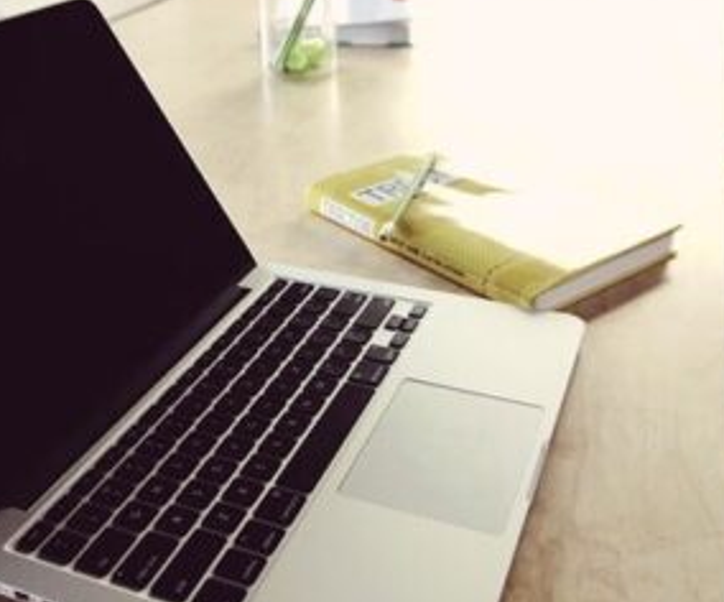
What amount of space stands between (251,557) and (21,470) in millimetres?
131

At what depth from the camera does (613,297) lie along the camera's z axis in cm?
72

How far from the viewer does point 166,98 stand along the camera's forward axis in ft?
3.77

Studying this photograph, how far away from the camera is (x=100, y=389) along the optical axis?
0.53 meters

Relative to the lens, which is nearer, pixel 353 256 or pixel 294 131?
pixel 353 256

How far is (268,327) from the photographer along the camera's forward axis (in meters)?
0.63

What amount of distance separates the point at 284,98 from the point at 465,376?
0.68 m

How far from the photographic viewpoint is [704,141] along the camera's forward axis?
100cm

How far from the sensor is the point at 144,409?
0.53 m

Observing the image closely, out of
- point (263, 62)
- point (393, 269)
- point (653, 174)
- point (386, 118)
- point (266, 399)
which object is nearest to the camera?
point (266, 399)

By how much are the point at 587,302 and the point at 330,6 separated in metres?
0.73

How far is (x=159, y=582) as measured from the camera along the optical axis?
424 mm

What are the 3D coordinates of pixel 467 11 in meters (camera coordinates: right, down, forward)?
(0.18, -0.49, 1.57)

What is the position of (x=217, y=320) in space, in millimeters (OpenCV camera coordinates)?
(-100, 13, 632)

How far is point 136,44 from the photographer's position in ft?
4.56

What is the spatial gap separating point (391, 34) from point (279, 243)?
2.34 ft

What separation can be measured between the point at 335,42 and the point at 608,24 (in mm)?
458

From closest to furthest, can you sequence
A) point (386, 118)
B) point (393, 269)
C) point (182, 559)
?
point (182, 559) → point (393, 269) → point (386, 118)

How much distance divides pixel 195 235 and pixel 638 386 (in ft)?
1.05

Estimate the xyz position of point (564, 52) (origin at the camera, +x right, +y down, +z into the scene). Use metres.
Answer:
(0.29, -0.36, 1.33)

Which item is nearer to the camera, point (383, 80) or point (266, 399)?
point (266, 399)

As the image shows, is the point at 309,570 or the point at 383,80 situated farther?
the point at 383,80

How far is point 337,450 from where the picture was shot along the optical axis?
51 cm
